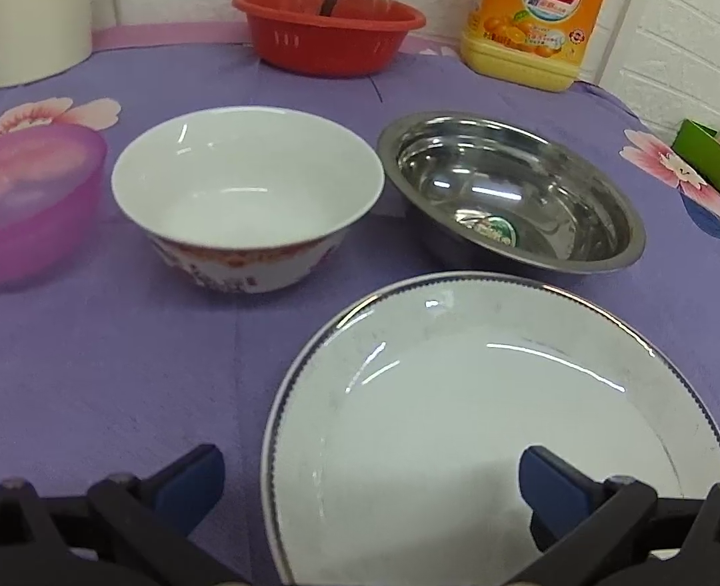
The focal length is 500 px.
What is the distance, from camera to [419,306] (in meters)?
0.185

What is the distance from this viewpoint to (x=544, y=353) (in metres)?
0.193

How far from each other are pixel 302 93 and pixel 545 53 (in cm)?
29.2

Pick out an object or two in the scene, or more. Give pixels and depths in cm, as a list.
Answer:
- pink plastic bowl [11,207]: 22.9 cm
- steel bowl [511,194]: 27.2 cm
- large white plate [466,408]: 17.6 cm
- red basket [329,30]: 36.9 cm

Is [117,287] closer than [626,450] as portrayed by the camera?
No

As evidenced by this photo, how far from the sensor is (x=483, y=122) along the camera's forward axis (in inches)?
10.91

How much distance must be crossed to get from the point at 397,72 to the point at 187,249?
1.216 ft

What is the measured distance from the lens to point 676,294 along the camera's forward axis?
0.880ft

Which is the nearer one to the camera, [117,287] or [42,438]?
[42,438]

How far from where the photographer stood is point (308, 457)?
5.55 inches

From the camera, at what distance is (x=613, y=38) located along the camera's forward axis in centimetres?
58.7

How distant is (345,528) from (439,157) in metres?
0.200

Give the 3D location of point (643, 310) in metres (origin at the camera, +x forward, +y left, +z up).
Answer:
(0.250, -0.161, -0.007)

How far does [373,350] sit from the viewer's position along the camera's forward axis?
0.173m

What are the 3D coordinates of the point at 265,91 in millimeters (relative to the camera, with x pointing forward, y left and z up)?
(376, 77, 164)

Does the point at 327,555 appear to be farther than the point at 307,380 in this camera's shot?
No

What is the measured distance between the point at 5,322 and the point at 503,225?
0.253 meters

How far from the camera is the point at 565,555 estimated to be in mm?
65
